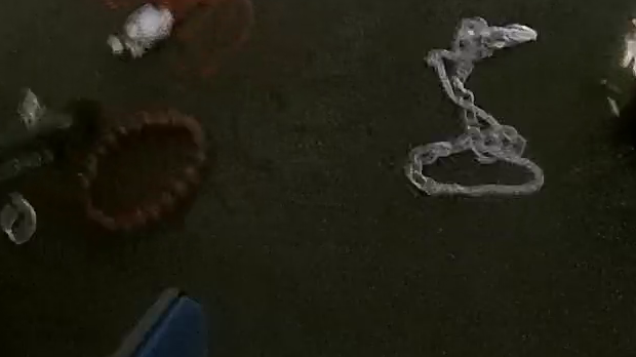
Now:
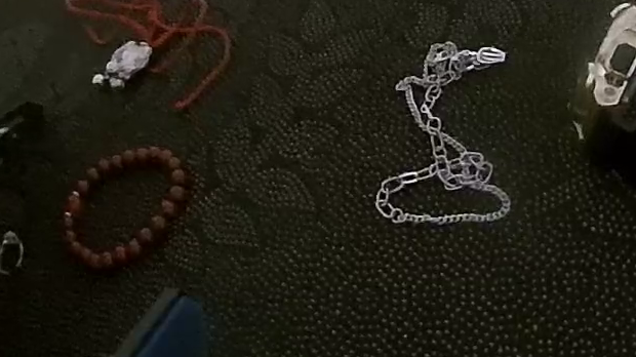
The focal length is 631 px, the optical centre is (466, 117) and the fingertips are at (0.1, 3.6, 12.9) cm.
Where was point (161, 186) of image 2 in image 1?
[182, 152]
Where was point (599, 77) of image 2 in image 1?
out of view
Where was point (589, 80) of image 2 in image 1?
[627, 57]
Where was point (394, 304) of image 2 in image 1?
[423, 273]
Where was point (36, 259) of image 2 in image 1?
[50, 226]
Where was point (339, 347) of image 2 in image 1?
[365, 315]
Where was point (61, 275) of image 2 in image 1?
[76, 241]
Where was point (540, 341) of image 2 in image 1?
[566, 312]
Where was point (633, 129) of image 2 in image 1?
out of view
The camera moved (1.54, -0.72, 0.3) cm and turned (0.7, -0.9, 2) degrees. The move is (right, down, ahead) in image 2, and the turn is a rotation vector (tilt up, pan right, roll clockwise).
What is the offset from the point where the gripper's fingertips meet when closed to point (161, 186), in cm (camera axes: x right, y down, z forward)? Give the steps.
In image 1: (182, 152)
Lens distortion: too large to triangulate
Depth ~ 25.6 cm
Right of the camera ~ -13.6 cm
Down from the camera ~ 3.1 cm
Offset = (right, down, depth) - fingertips = (-13.6, 3.1, 25.6) - (0.1, 3.6, 12.9) = (-13.7, -0.5, 12.7) cm
Would closing now pinch that exact spot? no
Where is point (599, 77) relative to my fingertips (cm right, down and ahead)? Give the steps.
In image 1: out of view, so can't triangulate
Depth ~ 19.8 cm
Right of the camera = (x - centre x) * depth / focal length = (599 - 466) * 19.8 / 631 = 4.2 cm
Down from the camera = (y - centre y) * depth / focal length = (77 - 117) * 19.8 / 631 = -1.3 cm
Offset = (right, down, depth) - fingertips = (4.2, -1.3, 19.8) - (0.1, 3.6, 12.9) = (4.1, -4.9, 6.9) cm
Would closing now pinch that exact spot? no
